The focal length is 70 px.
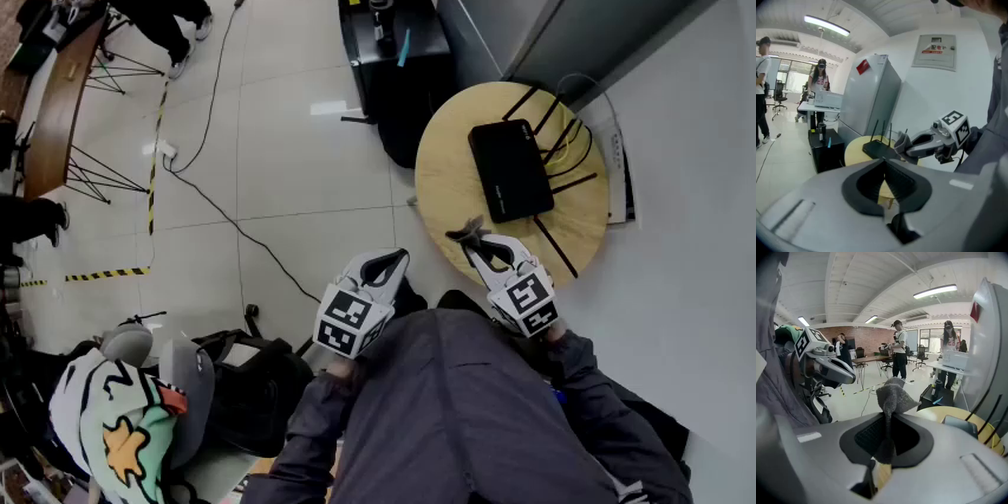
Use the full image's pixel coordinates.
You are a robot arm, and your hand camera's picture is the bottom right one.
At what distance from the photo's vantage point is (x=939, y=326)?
3.184 metres

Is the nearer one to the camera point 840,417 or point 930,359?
point 840,417

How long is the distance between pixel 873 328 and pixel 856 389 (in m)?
4.677

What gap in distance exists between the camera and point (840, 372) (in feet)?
0.508

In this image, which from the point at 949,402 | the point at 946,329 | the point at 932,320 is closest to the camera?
the point at 949,402

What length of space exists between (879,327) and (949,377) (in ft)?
17.444

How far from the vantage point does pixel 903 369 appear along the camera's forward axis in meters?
2.021

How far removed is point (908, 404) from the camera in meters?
0.109

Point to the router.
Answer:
(958, 424)

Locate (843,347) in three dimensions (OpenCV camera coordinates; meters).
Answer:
(-1.400, -1.090, 2.443)

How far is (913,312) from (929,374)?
3.418 meters

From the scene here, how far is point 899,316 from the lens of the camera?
3581 millimetres

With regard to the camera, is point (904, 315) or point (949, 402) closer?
point (949, 402)

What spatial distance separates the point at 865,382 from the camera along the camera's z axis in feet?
7.935

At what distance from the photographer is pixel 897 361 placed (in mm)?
1973

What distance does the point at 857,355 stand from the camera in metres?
4.496

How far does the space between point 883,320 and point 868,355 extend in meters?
2.588

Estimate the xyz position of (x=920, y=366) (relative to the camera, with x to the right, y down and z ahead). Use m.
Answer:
(2.044, -0.586, 3.594)

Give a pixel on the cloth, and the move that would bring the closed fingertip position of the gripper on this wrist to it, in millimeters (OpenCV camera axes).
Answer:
(893, 395), offset (16, -26, -4)
